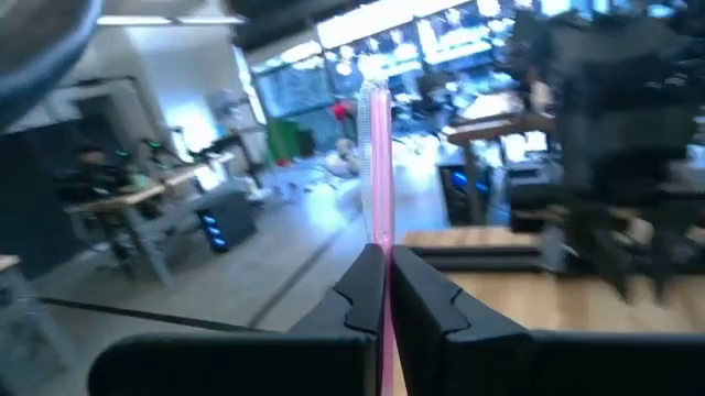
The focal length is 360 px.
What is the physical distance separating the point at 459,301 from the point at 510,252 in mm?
710

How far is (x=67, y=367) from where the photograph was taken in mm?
2339

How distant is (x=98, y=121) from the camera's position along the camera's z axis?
4.146 meters

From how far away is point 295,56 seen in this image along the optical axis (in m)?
4.790

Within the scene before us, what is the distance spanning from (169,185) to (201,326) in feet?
4.521

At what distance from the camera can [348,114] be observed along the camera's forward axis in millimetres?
4545

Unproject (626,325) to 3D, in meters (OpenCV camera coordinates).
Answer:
(0.380, 0.174, 0.494)

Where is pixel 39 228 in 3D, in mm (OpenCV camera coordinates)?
(-3352, 287, 3743)

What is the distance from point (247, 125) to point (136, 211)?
5.351ft

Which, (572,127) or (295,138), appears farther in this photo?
(295,138)

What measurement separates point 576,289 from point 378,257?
62.3cm

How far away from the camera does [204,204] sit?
349.8 cm

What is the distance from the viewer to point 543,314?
0.559 metres

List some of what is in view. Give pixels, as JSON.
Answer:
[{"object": "long thin pink utensil", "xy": [376, 165]}]

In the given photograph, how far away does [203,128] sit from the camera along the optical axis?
167.69 inches

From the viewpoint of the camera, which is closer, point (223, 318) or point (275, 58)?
point (223, 318)

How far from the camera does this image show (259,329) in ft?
7.358

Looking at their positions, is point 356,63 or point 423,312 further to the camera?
point 356,63
